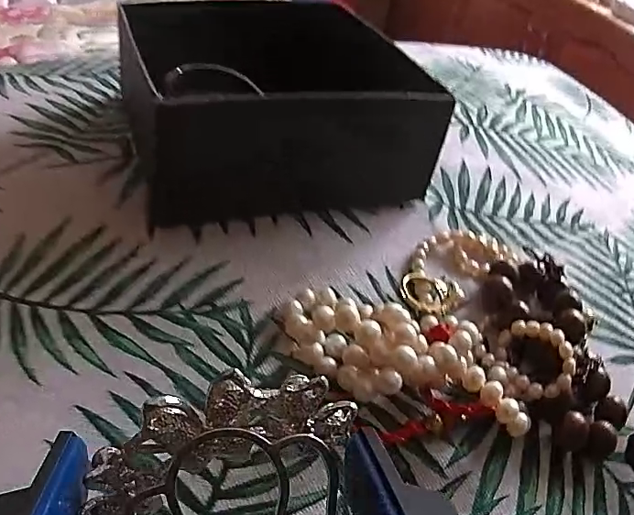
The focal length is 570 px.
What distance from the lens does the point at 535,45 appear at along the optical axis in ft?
4.698

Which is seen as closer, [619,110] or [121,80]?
[121,80]

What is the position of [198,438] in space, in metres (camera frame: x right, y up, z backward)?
(-0.023, -0.036, -0.107)

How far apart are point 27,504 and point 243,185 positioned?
156 millimetres

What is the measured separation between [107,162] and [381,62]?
0.144 metres

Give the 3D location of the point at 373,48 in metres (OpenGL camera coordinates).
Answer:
(0.032, 0.109, -0.281)

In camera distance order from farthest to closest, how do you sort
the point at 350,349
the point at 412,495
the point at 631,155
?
the point at 631,155, the point at 350,349, the point at 412,495

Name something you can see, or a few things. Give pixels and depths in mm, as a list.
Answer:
- black open box (283,105): 199 mm
- silver flowered hair comb (230,403): 111 mm

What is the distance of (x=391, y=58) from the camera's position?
0.267 meters

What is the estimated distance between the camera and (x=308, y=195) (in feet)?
0.771

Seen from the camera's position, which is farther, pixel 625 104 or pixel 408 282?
pixel 625 104

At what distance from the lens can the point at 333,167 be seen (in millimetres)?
230

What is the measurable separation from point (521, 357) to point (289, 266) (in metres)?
0.095

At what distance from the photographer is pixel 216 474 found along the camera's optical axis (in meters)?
0.147

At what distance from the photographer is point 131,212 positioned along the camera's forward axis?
223 mm

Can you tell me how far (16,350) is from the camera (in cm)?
16.2

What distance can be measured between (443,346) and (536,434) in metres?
0.050

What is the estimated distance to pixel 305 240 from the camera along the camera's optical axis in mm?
230
